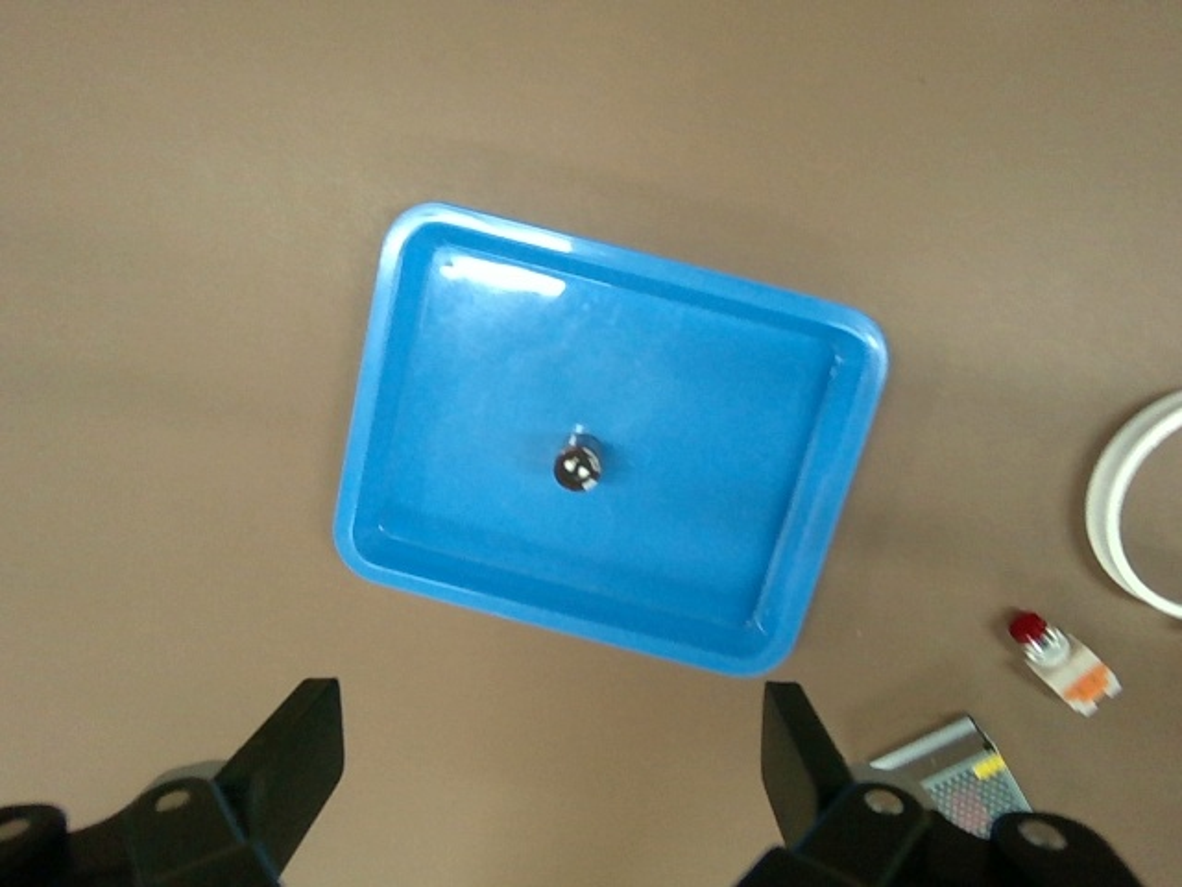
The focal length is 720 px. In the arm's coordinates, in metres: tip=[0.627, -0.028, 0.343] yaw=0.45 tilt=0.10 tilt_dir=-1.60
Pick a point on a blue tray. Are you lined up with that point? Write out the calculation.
Blue tray: at (721, 396)
Where the gripper would land: (602, 464)
Error right in the picture ≈ 0.082 m
Error up in the picture ≈ 0.038 m
Picture right, in the arm's axes = (cos(yaw), sin(yaw)) = (cos(0.45), sin(0.45)) = (0.900, 0.435)
Picture up, in the arm's axes = (-sin(yaw), cos(yaw)) = (-0.435, 0.900)
Move = error right × picture right + error up × picture up = 0.082 × (0.900, 0.435) + 0.038 × (-0.435, 0.900) = (0.057, 0.070) m
Target = tip + move = (0.627, -0.028) + (0.057, 0.070) = (0.684, 0.042) m
Length of the move = √(0.057² + 0.070²) = 0.090 m
Lined up (within 0.02 m)? 0.090 ≥ 0.02, so no
